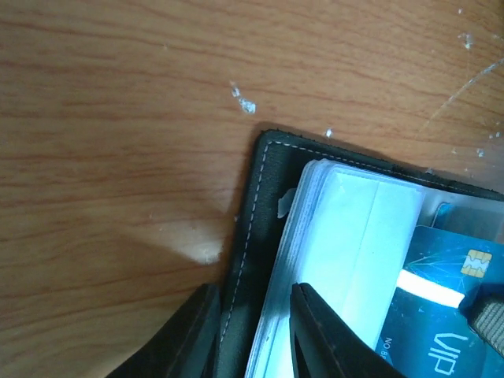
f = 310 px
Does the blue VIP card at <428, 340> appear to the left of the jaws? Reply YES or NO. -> NO.
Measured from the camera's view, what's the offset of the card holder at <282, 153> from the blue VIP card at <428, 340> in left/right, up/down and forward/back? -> Left by 62 millimeters, up by 72 millimeters, back by 28 millimeters.
